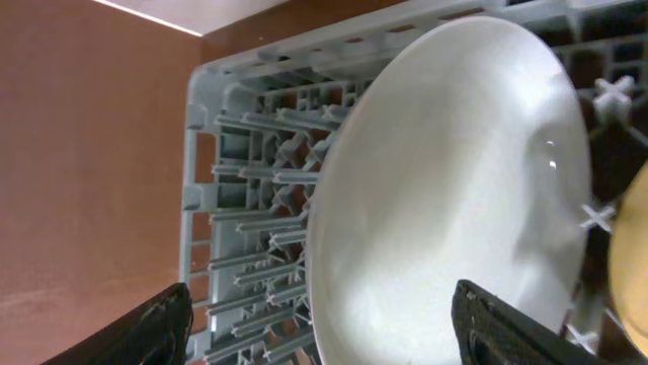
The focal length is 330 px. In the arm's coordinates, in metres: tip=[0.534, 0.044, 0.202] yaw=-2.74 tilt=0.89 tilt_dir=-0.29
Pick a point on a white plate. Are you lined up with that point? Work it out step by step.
White plate: at (453, 192)
Spot straight below the gripper: (456, 259)
Error right in the picture: about 0.001 m
Error up in the picture: about 0.035 m
Picture right, in the arm's axes = (cos(yaw), sin(yaw)) = (cos(-2.74), sin(-2.74)) = (-0.920, -0.391)
Picture up, in the arm's axes = (-sin(yaw), cos(yaw)) = (0.391, -0.920)
Move = error right * picture right + error up * picture up = 0.001 * (-0.920, -0.391) + 0.035 * (0.391, -0.920) = (0.013, -0.033) m
Target = tip + move = (0.534, 0.044) + (0.013, -0.033) = (0.547, 0.011) m
Distance to move = sqrt(0.013^2 + (-0.033)^2) = 0.035 m
Lined up (within 0.02 m)? 0.035 >= 0.02, so no
